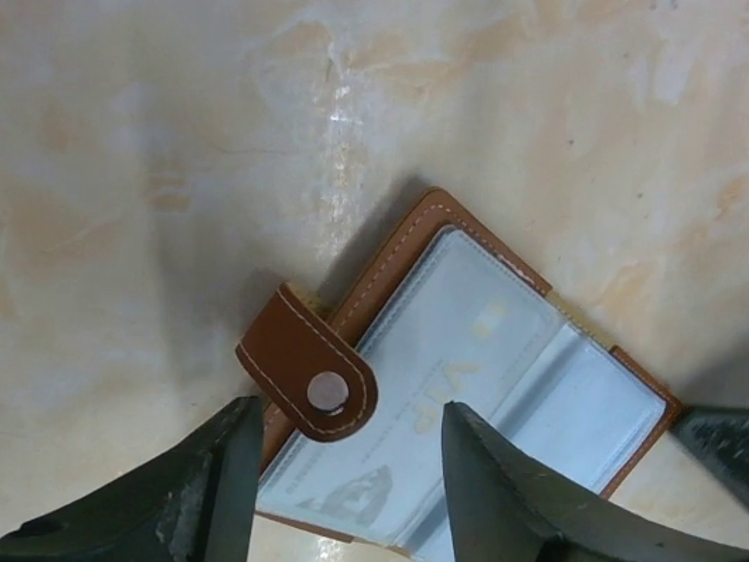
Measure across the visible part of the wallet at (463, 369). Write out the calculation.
Real span ~ 10.4 cm
Opposite edges: (318, 532), (543, 280)
Apparent span = sqrt((543 - 318)**2 + (532 - 280)**2) = 338 px
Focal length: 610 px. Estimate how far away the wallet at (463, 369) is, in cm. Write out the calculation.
Distance from the camera = focal length * real span / apparent span = 610 * 10.4 / 338 = 18.8 cm
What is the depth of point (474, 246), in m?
0.17
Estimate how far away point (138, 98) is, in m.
0.12
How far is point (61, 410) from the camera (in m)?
0.15
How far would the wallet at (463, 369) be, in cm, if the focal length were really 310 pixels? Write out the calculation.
Distance from the camera = focal length * real span / apparent span = 310 * 10.4 / 338 = 9.5 cm
